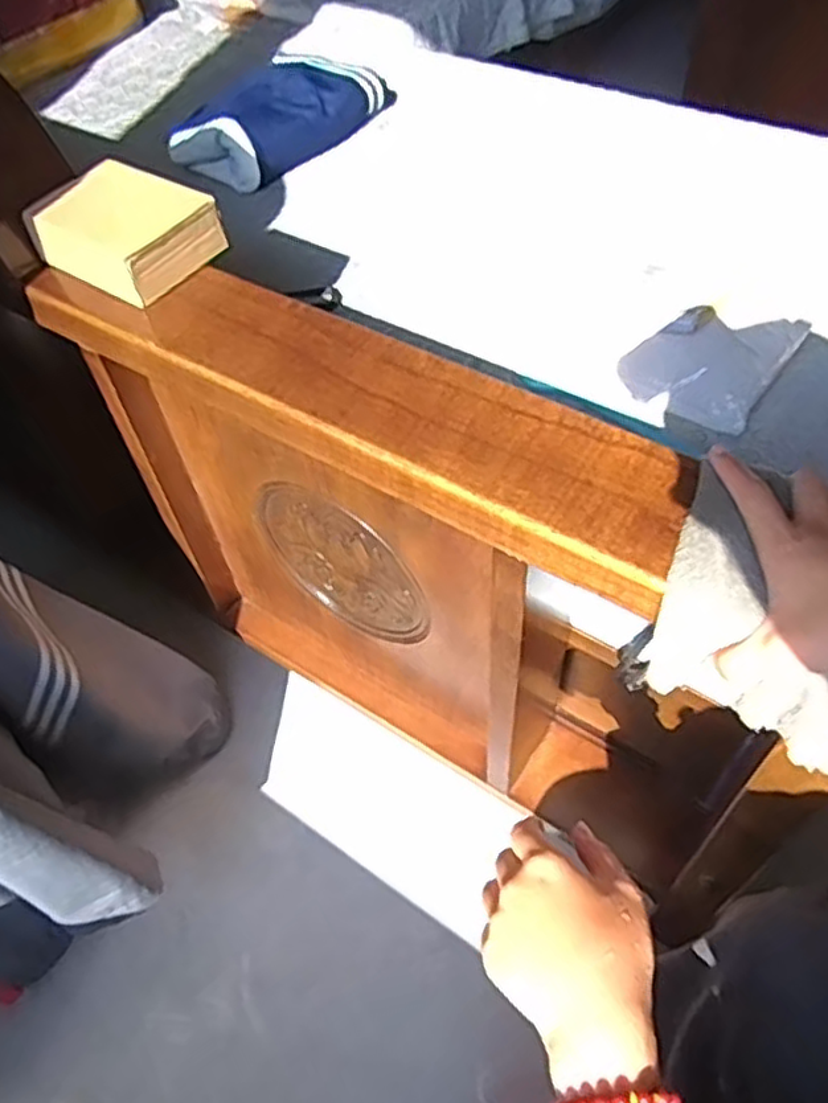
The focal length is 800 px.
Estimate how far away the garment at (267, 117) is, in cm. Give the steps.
Opposite edges: (199, 175), (361, 67)
Real span ≈ 25.6 cm
Span in pixels = sqrt((361 - 199)^2 + (175 - 67)^2) = 195 px
Distance from the camera = focal length * real span / span in pixels = 800 * 25.6 / 195 = 105.0 cm
